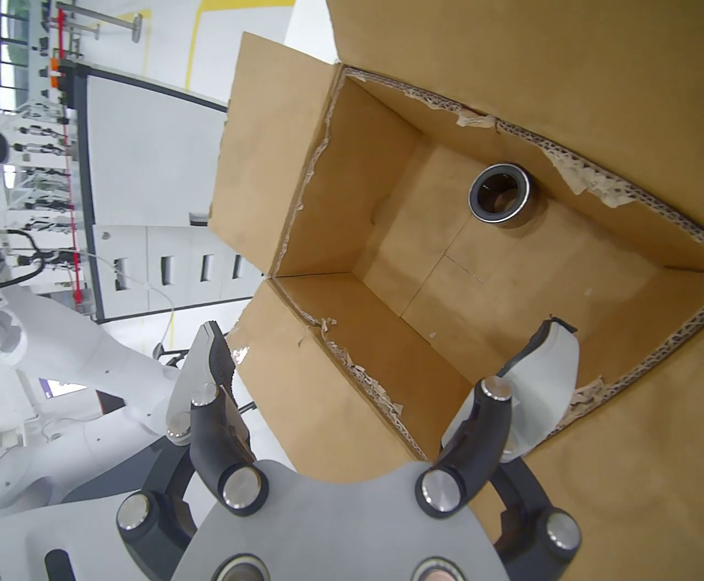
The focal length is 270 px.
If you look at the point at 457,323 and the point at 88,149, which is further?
the point at 88,149

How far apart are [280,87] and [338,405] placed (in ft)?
1.069

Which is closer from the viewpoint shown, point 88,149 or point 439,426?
point 439,426

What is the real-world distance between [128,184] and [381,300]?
2.502ft

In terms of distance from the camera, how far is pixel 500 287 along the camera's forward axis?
12.03 inches

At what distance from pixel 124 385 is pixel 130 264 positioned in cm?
53.9

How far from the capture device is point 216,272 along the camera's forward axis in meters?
1.067

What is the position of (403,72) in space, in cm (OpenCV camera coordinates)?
(4.1, -16.1, 19.5)

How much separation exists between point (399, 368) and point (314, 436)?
116 millimetres

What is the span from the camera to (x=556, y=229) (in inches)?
10.31

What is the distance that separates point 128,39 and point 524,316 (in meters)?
4.120

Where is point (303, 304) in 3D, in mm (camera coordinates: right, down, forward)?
(-53, 23, 324)

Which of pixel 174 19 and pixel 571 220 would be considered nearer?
pixel 571 220

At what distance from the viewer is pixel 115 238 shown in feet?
2.470

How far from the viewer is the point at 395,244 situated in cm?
39.2

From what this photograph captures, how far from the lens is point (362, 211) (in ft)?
1.208

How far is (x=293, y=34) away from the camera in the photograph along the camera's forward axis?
0.510 meters

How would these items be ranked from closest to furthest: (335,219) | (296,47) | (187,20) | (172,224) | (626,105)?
(626,105)
(335,219)
(296,47)
(172,224)
(187,20)

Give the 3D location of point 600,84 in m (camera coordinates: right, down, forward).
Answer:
(0.117, -0.095, 0.114)

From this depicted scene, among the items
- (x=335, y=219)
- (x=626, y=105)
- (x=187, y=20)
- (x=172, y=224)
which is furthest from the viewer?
(x=187, y=20)

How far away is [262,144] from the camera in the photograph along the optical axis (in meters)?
0.294

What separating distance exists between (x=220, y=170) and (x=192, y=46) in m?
2.542

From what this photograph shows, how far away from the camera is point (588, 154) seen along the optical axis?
0.138 meters
